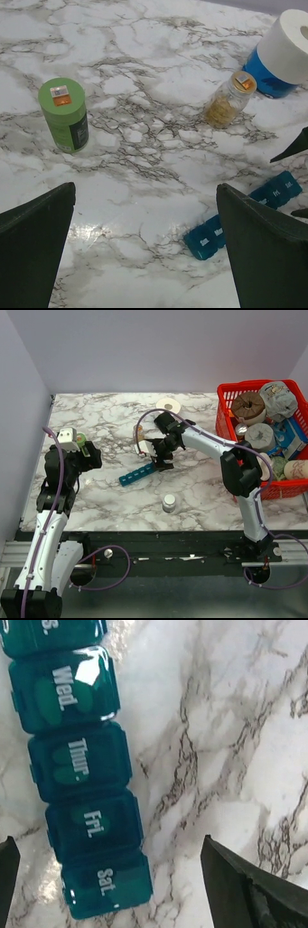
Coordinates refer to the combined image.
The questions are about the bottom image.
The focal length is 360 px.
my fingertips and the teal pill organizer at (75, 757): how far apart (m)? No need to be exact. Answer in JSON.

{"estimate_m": 0.04}

